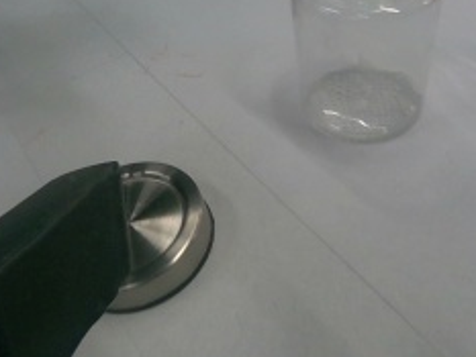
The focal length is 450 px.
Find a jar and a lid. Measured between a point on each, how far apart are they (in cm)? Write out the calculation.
Jar: at (366, 27), depth ≈ 21.1 cm
Lid: at (154, 231), depth ≈ 20.5 cm
Difference across the image ≈ 13.8 cm
Depth difference = 21.1 - 20.5 = 0.6 cm
Total distance = √(difference across the image² + depth difference²) = √(13.8² + 0.6²) = 13.8 cm
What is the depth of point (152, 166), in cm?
22.9
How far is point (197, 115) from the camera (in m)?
0.281
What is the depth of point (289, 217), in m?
0.226
